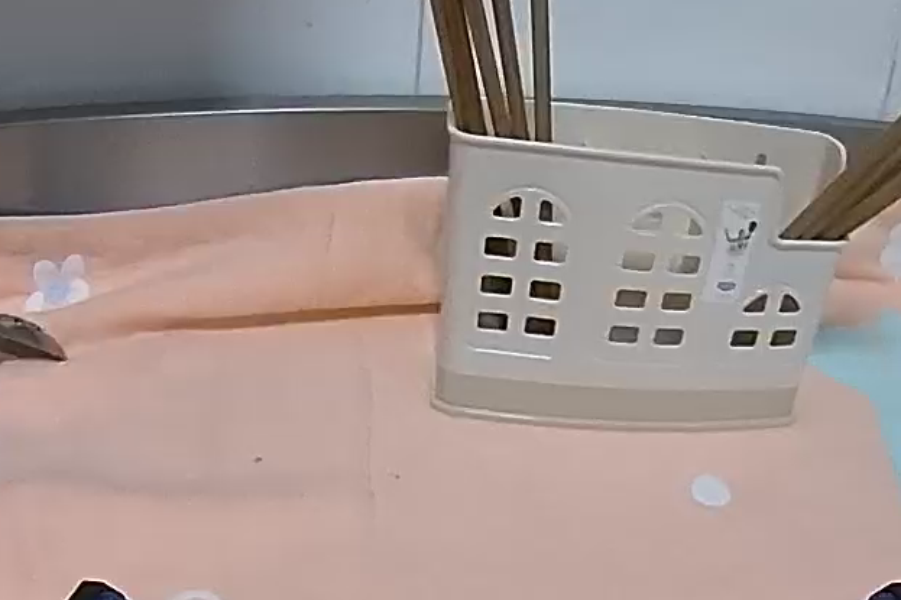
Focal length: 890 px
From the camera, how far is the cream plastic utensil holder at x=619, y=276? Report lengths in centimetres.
40.0
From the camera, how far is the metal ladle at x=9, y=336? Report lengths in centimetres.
40.3
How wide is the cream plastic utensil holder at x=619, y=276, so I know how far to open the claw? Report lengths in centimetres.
18.7
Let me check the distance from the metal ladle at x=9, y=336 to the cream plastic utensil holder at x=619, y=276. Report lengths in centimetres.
30.3
